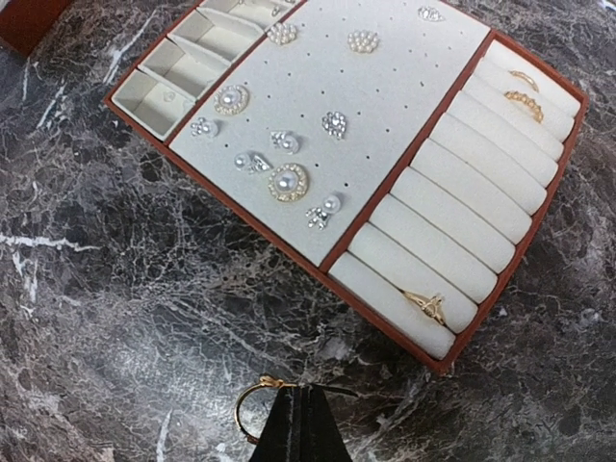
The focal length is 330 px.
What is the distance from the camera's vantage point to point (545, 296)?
0.12 m

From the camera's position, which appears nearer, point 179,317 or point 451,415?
point 451,415

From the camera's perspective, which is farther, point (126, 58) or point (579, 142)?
point (126, 58)

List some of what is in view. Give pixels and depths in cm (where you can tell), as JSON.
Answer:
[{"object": "tray", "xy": [385, 91], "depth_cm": 12.9}, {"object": "gold ring", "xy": [238, 410]}, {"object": "mixed jewelry", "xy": [289, 181], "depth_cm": 12.4}]

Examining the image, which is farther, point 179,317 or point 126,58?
point 126,58

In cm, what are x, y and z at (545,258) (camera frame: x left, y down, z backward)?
(-11.8, 1.3, -12.7)

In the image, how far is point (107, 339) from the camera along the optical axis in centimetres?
15.2

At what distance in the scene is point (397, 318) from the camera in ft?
0.38

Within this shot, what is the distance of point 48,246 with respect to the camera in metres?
0.17

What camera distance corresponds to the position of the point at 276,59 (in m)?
0.14

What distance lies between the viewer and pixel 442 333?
0.362 feet

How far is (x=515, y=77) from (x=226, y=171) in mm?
144

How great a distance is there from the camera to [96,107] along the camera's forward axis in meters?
0.18

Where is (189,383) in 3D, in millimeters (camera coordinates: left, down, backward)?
(53, 73, -142)

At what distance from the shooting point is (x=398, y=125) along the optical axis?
0.411ft

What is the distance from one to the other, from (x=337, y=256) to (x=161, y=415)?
121 millimetres

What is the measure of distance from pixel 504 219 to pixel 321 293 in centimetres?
8.3

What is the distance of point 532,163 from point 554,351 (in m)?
0.09
